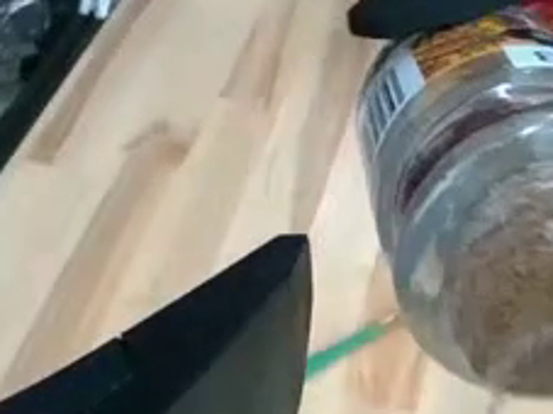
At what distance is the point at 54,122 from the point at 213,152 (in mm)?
100

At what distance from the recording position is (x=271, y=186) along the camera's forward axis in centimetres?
51.4

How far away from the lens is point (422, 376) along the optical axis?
1.465ft

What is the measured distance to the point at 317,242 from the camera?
492 mm

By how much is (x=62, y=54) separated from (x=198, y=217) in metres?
0.162

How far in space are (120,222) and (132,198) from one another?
1.8 centimetres

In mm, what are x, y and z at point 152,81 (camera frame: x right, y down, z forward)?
(-81, -86, 558)

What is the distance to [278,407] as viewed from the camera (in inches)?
3.67

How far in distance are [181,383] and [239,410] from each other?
0.48 inches

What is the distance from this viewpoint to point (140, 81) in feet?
1.830

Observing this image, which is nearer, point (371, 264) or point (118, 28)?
point (371, 264)

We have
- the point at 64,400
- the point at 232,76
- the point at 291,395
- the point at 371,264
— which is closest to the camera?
the point at 64,400

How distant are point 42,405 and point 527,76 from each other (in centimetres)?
6.7

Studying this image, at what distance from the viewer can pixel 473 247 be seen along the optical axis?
9.0cm

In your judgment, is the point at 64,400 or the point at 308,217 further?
the point at 308,217

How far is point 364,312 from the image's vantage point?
467 millimetres

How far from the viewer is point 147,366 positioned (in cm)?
7.4

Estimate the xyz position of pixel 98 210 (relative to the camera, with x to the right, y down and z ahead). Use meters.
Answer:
(-0.101, 0.001, 0.500)

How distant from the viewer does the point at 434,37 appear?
0.119 meters

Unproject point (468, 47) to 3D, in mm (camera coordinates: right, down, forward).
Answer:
(28, -23, 111)

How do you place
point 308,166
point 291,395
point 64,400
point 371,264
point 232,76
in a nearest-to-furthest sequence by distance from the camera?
point 64,400 → point 291,395 → point 371,264 → point 308,166 → point 232,76

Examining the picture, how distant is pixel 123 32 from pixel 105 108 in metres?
0.069
